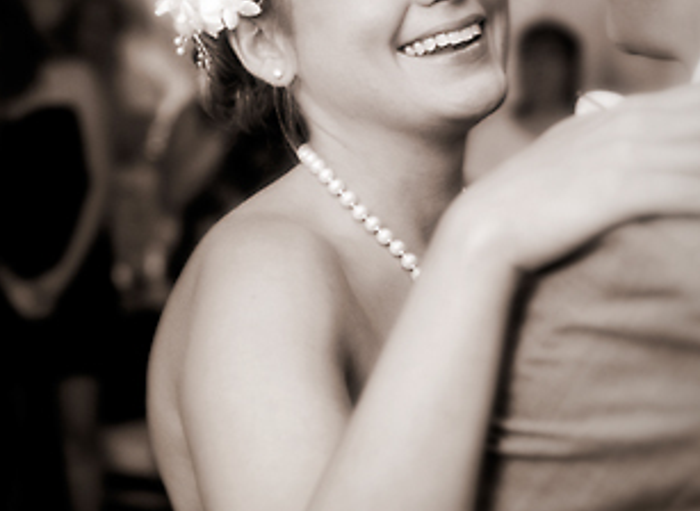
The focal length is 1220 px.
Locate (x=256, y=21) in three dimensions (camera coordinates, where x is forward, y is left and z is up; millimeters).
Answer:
(2241, 174, 436)

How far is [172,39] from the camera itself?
2.38 metres

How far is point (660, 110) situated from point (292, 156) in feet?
2.44

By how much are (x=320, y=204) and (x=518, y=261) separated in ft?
1.63

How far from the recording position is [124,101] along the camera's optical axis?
2.41 metres

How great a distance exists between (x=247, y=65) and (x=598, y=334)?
0.88 meters

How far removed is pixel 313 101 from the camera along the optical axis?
2.26 meters

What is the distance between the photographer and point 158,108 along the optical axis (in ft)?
7.88

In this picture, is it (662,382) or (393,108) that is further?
(393,108)

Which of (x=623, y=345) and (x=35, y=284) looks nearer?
(x=623, y=345)

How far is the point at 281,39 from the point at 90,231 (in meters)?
0.56

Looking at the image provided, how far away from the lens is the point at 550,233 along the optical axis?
1.83 metres

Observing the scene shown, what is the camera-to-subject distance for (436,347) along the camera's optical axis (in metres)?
1.90

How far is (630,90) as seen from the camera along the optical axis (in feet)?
7.76

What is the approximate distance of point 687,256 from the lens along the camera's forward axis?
171 cm

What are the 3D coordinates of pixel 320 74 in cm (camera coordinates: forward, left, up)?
(222, 5, 33)

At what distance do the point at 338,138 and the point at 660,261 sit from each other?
732 mm

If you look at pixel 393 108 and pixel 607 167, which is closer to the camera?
pixel 607 167

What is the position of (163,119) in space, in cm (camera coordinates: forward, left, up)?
(240, 37, 27)

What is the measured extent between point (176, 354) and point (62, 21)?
2.32 ft

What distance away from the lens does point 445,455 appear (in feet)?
6.34
